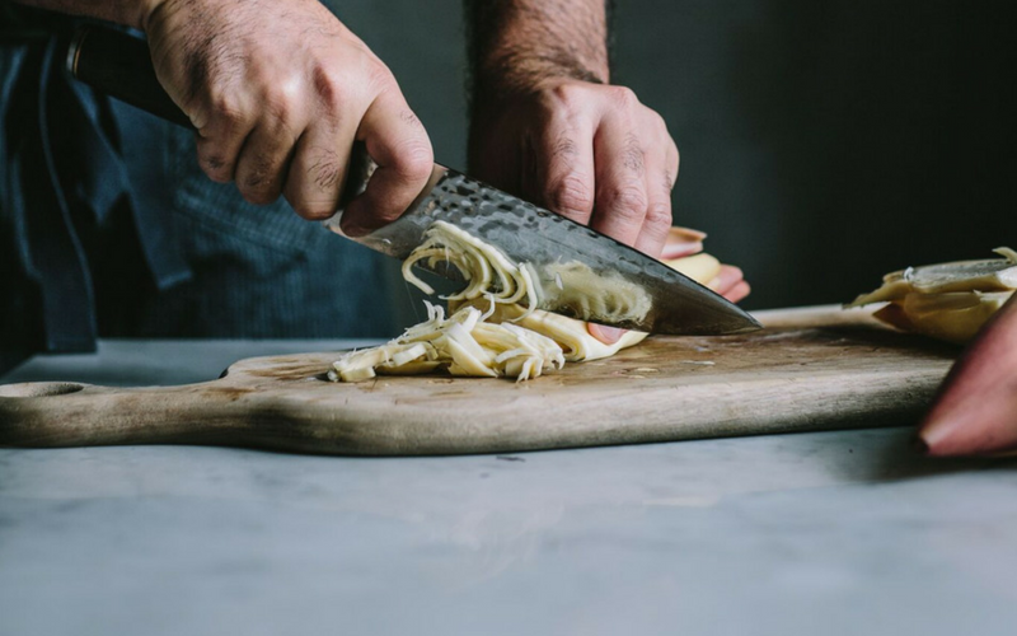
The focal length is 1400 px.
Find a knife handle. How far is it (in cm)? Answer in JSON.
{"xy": [146, 93], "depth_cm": 56.6}
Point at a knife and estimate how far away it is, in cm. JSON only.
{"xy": [474, 209], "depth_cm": 57.2}
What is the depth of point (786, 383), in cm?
52.3
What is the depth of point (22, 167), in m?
0.70
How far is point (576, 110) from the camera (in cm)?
60.5
